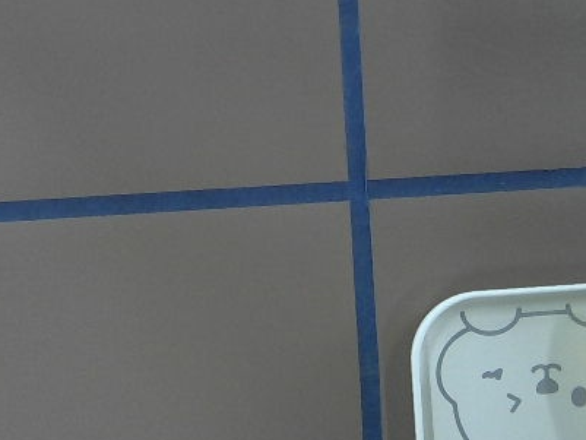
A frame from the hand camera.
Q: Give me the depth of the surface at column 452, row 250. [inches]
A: 13.7 in
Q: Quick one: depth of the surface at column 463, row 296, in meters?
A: 0.338 m
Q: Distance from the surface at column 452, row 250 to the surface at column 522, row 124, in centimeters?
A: 7.4 cm
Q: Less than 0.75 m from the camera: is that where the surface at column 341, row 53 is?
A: Yes
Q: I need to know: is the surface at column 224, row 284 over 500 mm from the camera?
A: No
